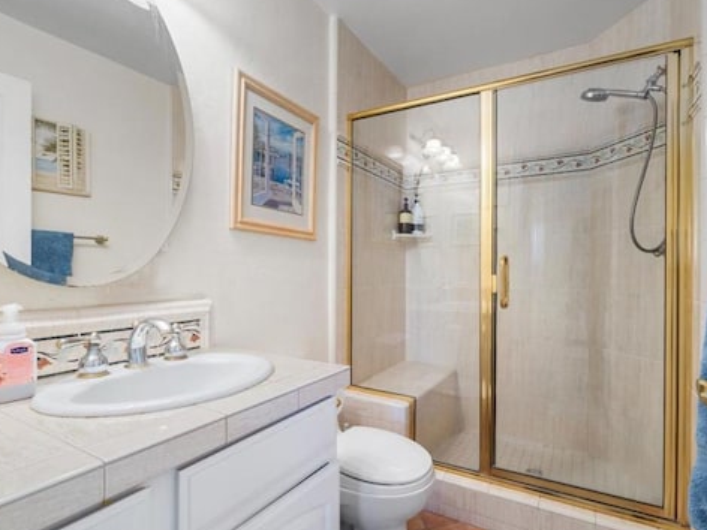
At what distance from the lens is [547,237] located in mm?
1920

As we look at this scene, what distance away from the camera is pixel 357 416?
1872 millimetres

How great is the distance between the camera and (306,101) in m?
1.81

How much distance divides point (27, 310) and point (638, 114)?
2.25 meters

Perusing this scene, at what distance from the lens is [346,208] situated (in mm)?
2048

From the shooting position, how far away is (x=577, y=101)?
1773 mm

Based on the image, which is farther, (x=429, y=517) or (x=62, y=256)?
(x=429, y=517)

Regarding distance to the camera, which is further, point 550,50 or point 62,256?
point 550,50

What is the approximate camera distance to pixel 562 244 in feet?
6.22

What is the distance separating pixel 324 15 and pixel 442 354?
187cm

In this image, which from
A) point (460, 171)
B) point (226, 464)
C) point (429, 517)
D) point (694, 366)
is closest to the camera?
point (226, 464)

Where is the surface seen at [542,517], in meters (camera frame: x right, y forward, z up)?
(0.75, 1.43, -0.99)

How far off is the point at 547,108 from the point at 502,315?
3.40ft

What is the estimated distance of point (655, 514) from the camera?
4.34ft

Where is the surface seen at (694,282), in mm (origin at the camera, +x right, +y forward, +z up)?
(1214, 1268, -62)

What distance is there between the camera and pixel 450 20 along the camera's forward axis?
1.95 m

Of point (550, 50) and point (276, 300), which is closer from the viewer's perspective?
point (276, 300)

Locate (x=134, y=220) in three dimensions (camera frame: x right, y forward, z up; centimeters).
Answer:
(-60, 113, 12)

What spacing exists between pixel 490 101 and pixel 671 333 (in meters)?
1.27

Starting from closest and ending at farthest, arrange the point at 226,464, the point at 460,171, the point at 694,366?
the point at 226,464 → the point at 694,366 → the point at 460,171

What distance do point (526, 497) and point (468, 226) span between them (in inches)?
50.1

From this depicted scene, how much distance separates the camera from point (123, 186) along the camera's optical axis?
3.67ft

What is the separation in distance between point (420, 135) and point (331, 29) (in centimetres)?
70
